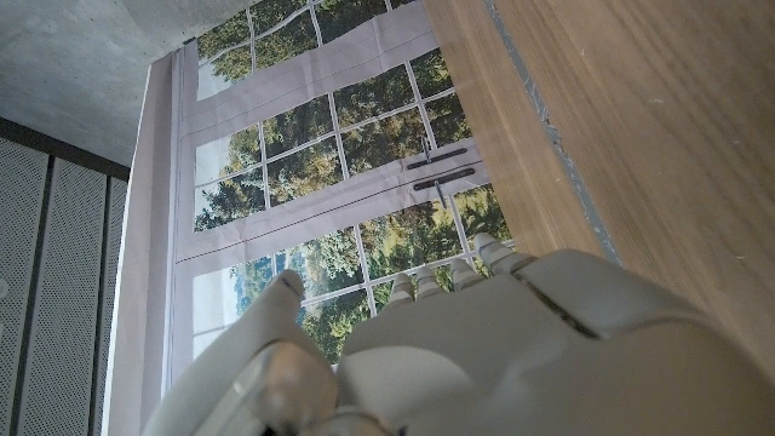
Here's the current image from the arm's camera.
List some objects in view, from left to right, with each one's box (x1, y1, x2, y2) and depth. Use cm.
window print backdrop: [193, 185, 512, 363]; 55.1 cm
window print backdrop: [194, 50, 471, 231]; 64.6 cm
window print backdrop: [197, 0, 413, 101]; 80.5 cm

